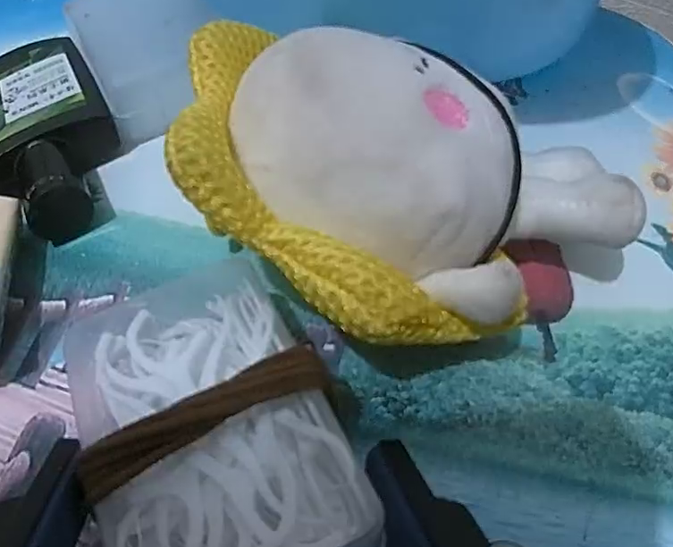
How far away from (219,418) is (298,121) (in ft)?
0.21

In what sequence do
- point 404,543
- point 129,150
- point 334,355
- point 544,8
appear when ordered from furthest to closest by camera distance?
point 129,150
point 544,8
point 334,355
point 404,543

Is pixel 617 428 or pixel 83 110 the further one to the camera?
pixel 83 110

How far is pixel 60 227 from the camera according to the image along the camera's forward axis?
162mm

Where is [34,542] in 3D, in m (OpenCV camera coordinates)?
(-0.047, 0.043, 0.070)

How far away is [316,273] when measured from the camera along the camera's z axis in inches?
4.28

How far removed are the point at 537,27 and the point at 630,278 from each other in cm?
9.2

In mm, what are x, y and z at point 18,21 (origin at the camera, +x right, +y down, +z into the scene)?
(-200, -172, 289)

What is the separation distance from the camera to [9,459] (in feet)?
0.40

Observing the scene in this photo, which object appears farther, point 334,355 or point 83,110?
point 83,110

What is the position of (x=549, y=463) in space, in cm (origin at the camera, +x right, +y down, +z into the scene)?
(5.6, 4.6, 12.6)

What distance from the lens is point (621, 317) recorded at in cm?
15.2

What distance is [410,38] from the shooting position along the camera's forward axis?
0.18m

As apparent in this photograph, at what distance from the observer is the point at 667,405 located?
13.5 centimetres

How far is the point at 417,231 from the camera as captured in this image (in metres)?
0.11

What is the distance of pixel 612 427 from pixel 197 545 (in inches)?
4.32

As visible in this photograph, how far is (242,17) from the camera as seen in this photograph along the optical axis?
19.9 centimetres

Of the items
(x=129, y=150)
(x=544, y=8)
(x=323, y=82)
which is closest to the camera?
(x=323, y=82)

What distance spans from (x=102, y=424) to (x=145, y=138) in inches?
5.06

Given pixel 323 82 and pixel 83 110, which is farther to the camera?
pixel 83 110

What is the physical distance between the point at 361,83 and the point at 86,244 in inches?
4.24

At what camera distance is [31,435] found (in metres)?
0.13

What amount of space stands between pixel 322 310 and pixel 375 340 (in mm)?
12
